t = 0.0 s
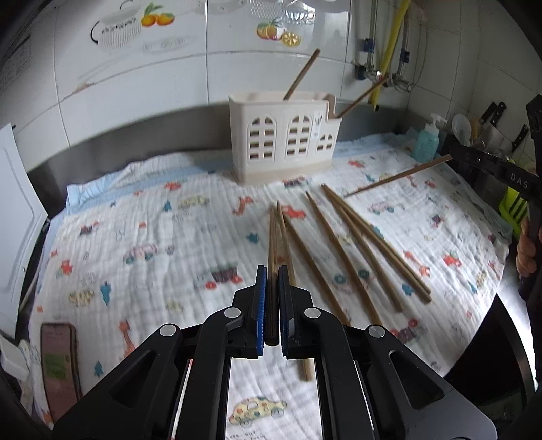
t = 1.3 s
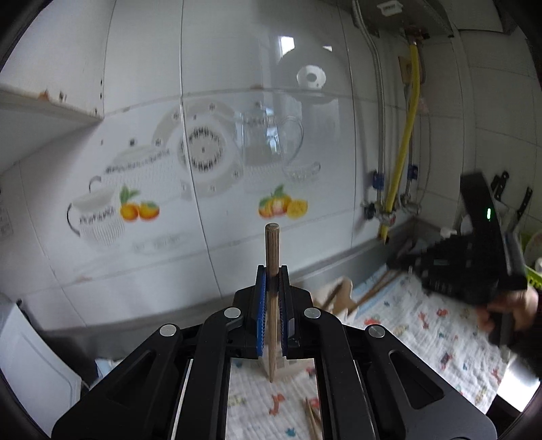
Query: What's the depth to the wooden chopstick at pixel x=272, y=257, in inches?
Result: 4.5 inches
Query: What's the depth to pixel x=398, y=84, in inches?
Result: 16.1 inches
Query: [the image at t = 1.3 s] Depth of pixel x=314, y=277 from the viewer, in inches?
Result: 17.3 inches
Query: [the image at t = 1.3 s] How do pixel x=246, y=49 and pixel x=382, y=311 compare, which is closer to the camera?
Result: pixel x=246, y=49
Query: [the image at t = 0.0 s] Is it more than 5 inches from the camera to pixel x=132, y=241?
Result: yep
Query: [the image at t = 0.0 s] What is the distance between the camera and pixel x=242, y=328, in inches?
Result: 2.7 inches
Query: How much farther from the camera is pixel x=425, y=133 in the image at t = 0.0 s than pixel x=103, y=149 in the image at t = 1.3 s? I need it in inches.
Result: 9.0 inches
